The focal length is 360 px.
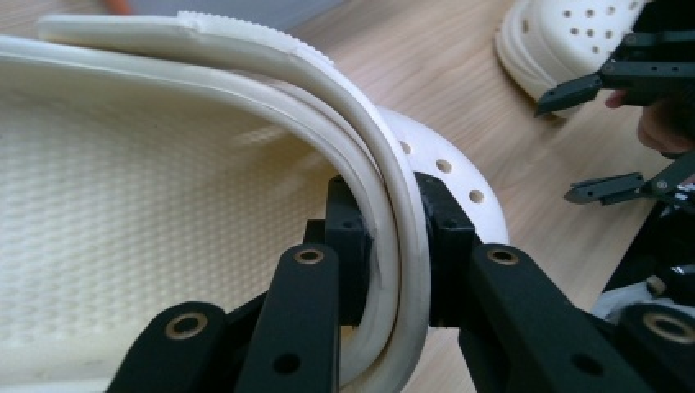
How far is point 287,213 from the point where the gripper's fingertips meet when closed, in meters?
0.053

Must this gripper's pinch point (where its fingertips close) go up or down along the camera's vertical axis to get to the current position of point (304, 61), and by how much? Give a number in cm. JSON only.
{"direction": "up", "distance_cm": 3.3}

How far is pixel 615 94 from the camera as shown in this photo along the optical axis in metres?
0.266

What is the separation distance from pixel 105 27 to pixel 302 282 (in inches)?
2.91

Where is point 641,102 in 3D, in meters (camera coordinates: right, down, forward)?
(0.217, -0.070, 0.260)

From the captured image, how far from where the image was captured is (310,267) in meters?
0.070

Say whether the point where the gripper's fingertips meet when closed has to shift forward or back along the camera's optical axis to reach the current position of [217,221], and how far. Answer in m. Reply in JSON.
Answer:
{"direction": "forward", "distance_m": 0.029}

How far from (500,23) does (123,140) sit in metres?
0.390

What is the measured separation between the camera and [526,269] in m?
0.069

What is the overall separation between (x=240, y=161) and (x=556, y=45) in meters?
0.312

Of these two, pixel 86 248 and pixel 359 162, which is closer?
pixel 359 162

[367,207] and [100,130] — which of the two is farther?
[100,130]

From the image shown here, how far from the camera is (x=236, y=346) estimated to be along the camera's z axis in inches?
2.52

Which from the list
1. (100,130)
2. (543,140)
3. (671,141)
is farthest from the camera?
(543,140)

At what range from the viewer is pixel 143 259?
5.01 inches

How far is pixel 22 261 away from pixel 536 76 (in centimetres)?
37.9

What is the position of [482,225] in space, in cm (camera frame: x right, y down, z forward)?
(5.0, 1.1, 13.1)

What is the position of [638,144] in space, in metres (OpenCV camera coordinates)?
(0.324, -0.058, 0.394)

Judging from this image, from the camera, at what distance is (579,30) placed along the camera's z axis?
0.311 metres

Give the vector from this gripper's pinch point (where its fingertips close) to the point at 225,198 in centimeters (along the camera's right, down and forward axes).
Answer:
(-5.8, -0.1, 3.0)

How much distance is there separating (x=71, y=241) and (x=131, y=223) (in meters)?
0.018

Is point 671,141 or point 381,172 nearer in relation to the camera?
point 381,172

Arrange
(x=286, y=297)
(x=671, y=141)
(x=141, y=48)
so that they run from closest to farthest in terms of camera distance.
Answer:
(x=286, y=297), (x=141, y=48), (x=671, y=141)

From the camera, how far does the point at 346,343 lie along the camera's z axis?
8.6 centimetres

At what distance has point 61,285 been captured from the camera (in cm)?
11.4

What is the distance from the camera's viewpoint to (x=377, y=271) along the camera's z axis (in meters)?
0.083
